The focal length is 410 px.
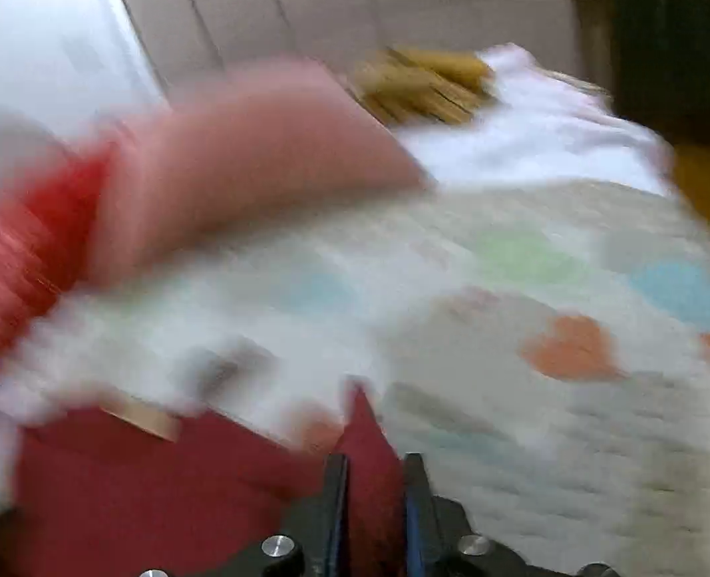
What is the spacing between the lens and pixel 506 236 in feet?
1.145

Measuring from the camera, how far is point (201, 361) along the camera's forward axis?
333 mm

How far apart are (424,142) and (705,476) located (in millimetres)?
547

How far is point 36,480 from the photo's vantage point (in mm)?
239

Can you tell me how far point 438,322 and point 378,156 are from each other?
0.245m

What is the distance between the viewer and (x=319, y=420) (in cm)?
24.9

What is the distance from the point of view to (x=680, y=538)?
0.412 ft

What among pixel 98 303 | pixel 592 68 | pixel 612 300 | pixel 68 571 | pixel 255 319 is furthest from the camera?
pixel 592 68

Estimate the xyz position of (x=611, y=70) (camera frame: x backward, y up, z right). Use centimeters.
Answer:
(-180.9, 135.4, 143.7)

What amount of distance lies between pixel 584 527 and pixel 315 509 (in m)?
0.155

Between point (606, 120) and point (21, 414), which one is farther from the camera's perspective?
point (606, 120)

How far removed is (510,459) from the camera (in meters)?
0.192

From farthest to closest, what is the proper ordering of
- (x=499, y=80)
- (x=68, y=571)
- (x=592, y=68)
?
1. (x=592, y=68)
2. (x=499, y=80)
3. (x=68, y=571)

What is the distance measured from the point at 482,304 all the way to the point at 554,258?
83 millimetres

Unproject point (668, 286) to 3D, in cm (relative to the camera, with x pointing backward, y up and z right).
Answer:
(-25.0, 1.3, 23.9)

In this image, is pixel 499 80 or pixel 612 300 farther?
pixel 499 80

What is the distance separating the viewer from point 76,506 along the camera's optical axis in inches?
8.23

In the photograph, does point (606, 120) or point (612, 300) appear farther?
point (606, 120)

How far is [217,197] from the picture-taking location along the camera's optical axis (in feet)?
1.436

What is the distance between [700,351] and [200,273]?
46.4 cm

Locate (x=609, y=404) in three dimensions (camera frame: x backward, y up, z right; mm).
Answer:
(-197, -61, 147)

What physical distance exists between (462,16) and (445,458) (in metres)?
1.850

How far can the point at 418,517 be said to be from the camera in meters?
0.077
